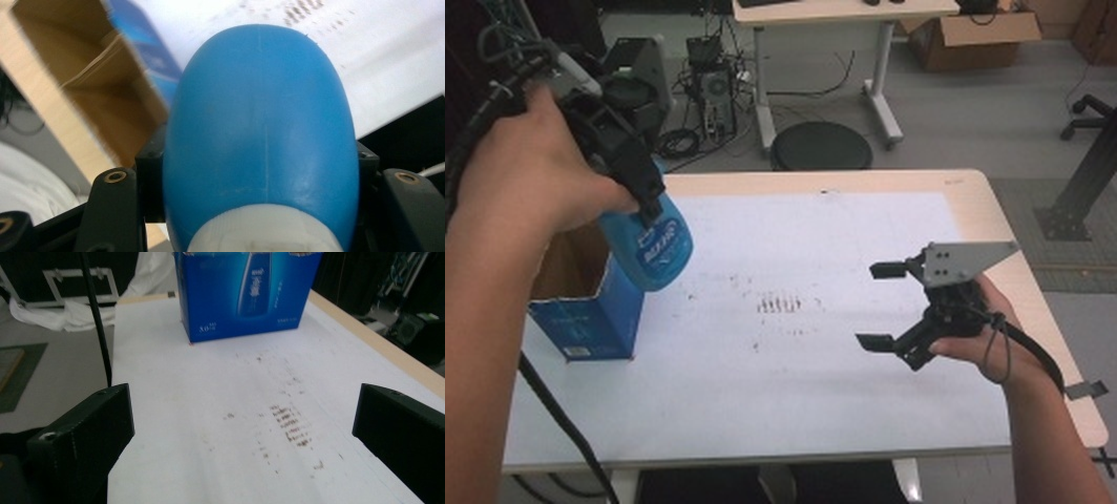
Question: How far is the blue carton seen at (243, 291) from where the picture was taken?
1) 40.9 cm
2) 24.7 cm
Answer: 1) 40.9 cm

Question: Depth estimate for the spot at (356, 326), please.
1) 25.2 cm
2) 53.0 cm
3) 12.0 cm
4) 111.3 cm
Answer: 2) 53.0 cm

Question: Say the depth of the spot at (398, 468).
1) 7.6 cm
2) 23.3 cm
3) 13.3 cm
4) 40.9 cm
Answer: 1) 7.6 cm

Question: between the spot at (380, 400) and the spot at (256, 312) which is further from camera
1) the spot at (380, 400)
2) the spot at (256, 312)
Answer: 2) the spot at (256, 312)

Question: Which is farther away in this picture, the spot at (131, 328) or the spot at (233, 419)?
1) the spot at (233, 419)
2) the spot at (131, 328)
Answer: 2) the spot at (131, 328)

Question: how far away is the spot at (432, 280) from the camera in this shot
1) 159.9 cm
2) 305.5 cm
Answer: 1) 159.9 cm

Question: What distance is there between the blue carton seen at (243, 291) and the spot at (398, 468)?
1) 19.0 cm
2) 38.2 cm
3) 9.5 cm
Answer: 2) 38.2 cm

